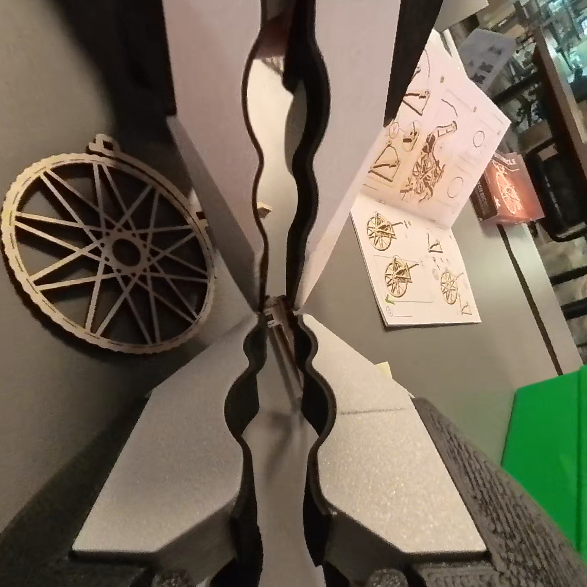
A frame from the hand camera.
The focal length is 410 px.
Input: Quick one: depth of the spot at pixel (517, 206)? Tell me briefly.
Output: Approximately 53.1 cm.
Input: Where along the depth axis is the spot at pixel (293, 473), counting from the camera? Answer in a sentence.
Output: Its depth is about 15.0 cm.
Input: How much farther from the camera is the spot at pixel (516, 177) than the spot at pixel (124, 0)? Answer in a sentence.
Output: The spot at pixel (516, 177) is 46.8 cm farther back.
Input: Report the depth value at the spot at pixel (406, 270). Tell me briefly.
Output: Looks like 28.4 cm.
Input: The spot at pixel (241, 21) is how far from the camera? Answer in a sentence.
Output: I'd estimate 11.8 cm.
